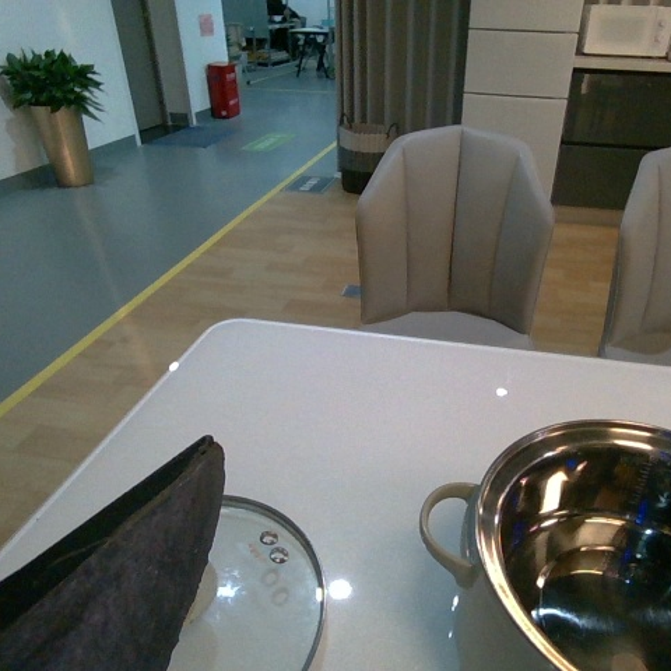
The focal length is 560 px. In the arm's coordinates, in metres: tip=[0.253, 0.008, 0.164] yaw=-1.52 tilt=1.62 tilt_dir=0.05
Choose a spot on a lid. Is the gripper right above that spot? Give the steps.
Lid: at (263, 622)
Spot straight below the gripper: below the image
Offset right in the image: about -0.110 m
Offset up in the image: about 0.217 m
Image right, in the arm's axes = (cos(yaw), sin(yaw)) = (cos(-1.52), sin(-1.52)) = (0.051, -0.999)
Image up, in the arm's axes = (-sin(yaw), cos(yaw)) = (0.999, 0.051)
Move = offset right * image right + offset up * image up = -0.110 * (0.051, -0.999) + 0.217 * (0.999, 0.051) = (0.211, 0.121) m
New position = tip + move = (0.253, 0.008) + (0.211, 0.121) = (0.464, 0.129) m
Length of the move = sqrt(0.211^2 + 0.121^2) = 0.243 m
Lined up (within 0.02 m)? 0.243 >= 0.02, so no
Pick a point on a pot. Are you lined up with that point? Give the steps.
Pot: at (573, 569)
Spot straight below the gripper: below the image
Offset right in the image: about 0.140 m
Offset up in the image: about 0.234 m
Image right, in the arm's axes = (cos(yaw), sin(yaw)) = (cos(-1.52), sin(-1.52)) = (0.051, -0.999)
Image up, in the arm's axes = (-sin(yaw), cos(yaw)) = (0.999, 0.051)
Move = offset right * image right + offset up * image up = 0.140 * (0.051, -0.999) + 0.234 * (0.999, 0.051) = (0.241, -0.128) m
New position = tip + move = (0.253, 0.008) + (0.241, -0.128) = (0.494, -0.120) m
Length of the move = sqrt(0.241^2 + (-0.128)^2) = 0.273 m
Lined up (within 0.02 m)? 0.273 >= 0.02, so no
